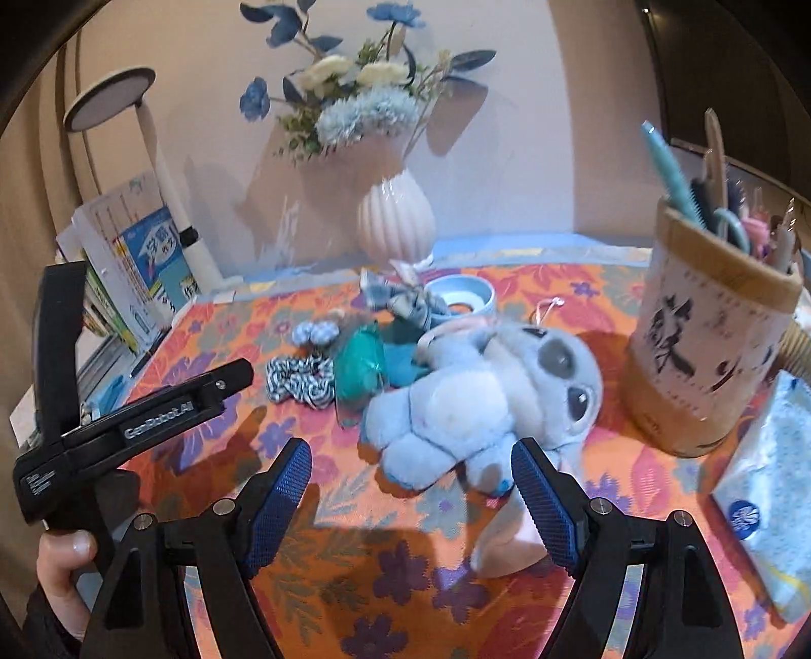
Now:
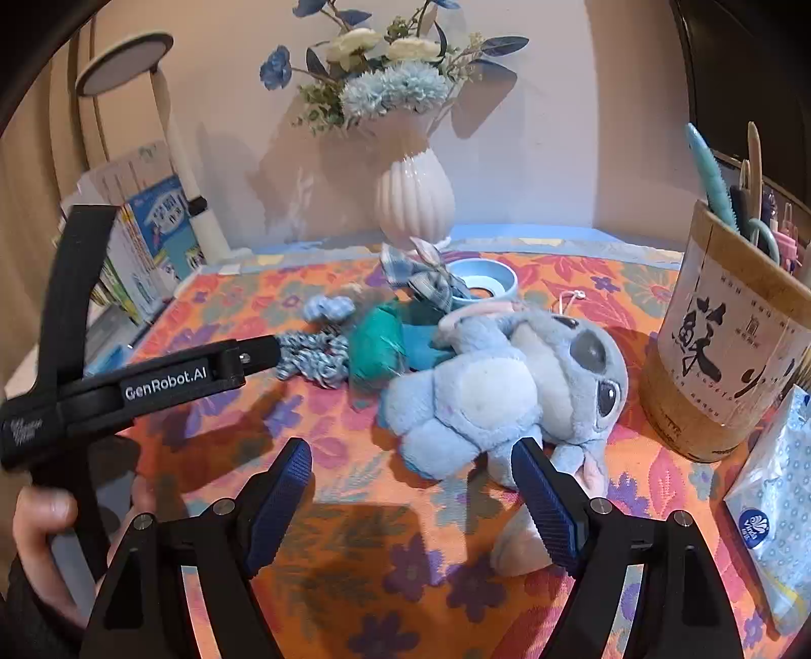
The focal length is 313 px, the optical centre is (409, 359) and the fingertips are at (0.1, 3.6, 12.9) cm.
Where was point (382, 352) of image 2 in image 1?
[362, 373]
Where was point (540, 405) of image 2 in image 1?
[511, 414]
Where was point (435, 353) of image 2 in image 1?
[416, 370]
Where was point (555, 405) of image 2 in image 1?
[525, 413]
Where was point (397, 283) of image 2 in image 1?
[375, 306]
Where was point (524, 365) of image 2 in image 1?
[493, 377]
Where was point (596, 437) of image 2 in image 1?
[570, 440]
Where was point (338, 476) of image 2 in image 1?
[329, 490]
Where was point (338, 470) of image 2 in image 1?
[329, 485]
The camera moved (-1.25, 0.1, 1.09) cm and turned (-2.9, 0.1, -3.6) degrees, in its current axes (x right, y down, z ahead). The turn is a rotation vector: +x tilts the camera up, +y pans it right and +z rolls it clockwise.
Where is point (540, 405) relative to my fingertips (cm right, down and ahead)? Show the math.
Match in image 1: (511, 414)
Lens distortion: too large to triangulate
Estimated depth ~ 13.2 cm
Right of the camera ~ 5.9 cm
Down from the camera ~ 2.1 cm
From the fingertips = (right, down, depth) - fingertips = (5.9, 2.1, 13.2) - (0.1, 3.6, 12.9) = (5.8, -1.5, 0.3) cm
If I closed now, would that point be between the fingertips? no
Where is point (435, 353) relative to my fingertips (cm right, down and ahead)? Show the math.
Match in image 1: (416, 370)
Lens distortion: small
Corrected for the turn = (416, 370) rotated by (2.9, -0.1, 3.6) degrees = (415, 355)
Parallax in x = 415 - 435 = -20 px
Pixels from centre = 415 - 409 = 6 px
Depth = (focal length * move right - pixels from centre * move ahead) / parallax = (313 * (-1.25) - 6 * 1.09) / (-20) = (-391.25 - 6.54) / (-20) = -397.79 / (-20) = 19.9 cm
Right of the camera = (x - centre x) * depth / focal length = (435 - 409) * 19.9 / 313 = 1.7 cm
Down from the camera = (y - centre y) * depth / focal length = (353 - 359) * 19.9 / 313 = -0.4 cm
From the fingertips = (right, down, depth) - fingertips = (1.7, -0.4, 19.9) - (0.1, 3.6, 12.9) = (1.6, -4.0, 7.0) cm
If I closed now, would that point be between the fingertips? no
